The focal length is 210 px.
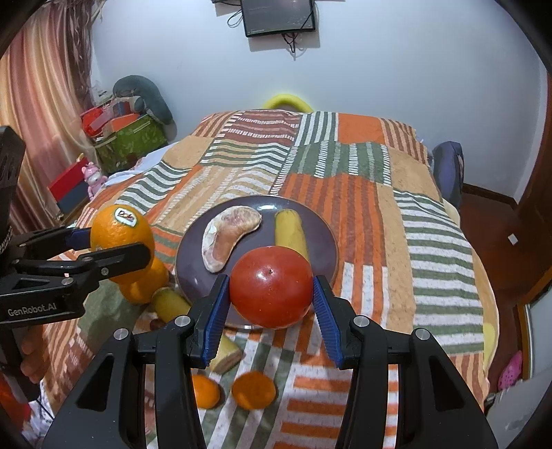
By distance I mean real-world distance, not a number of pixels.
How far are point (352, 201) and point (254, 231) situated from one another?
158 mm

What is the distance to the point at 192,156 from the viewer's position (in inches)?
18.45

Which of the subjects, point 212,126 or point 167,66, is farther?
point 167,66

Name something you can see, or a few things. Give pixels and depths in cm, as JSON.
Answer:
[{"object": "plate", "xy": [324, 235], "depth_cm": 26.0}, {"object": "tomato", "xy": [271, 287], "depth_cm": 10.1}]

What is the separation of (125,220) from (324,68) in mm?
1289

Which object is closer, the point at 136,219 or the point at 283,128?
the point at 136,219

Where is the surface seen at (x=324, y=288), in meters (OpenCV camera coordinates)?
(0.027, 0.029, 0.101)

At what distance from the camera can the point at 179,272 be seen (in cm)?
23.0

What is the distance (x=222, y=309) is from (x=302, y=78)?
132.4cm

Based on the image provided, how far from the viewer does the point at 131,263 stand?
115mm

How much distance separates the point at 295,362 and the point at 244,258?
0.13 m

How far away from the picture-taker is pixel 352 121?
0.47 m

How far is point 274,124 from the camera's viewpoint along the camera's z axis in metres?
0.53

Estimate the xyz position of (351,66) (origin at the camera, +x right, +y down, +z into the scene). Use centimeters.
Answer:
(46.0, -91.7, 87.8)

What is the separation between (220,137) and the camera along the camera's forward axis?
500mm

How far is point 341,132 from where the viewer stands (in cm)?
44.4

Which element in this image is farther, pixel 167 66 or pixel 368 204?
pixel 167 66

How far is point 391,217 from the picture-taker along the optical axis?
280 millimetres
